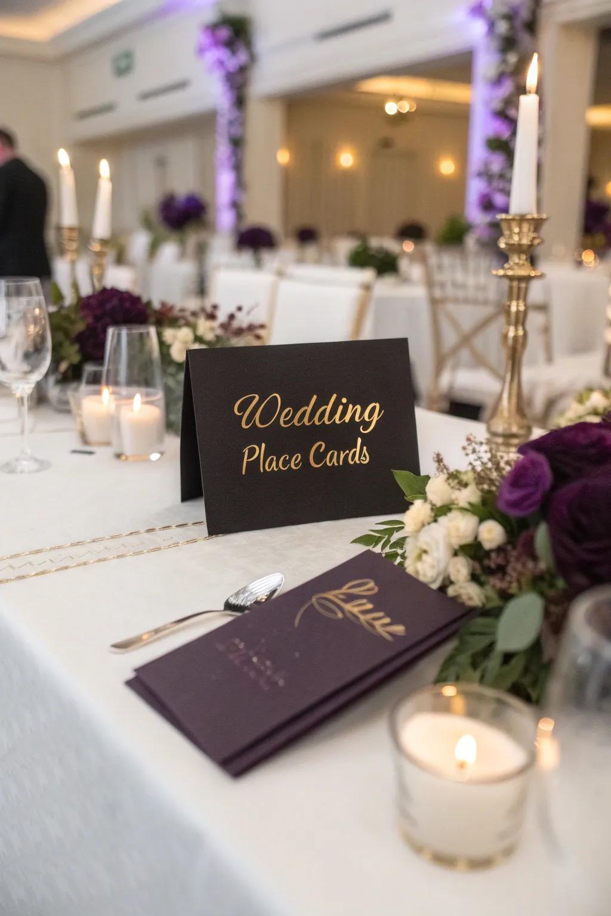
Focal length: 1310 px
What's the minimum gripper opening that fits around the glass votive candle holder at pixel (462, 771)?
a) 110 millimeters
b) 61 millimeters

b

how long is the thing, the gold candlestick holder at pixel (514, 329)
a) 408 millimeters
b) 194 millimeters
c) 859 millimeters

b

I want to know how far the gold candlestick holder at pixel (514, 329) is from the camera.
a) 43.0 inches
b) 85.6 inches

a

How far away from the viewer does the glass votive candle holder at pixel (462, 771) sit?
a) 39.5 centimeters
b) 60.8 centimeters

b

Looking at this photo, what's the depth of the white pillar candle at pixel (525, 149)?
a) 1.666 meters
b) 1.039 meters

b

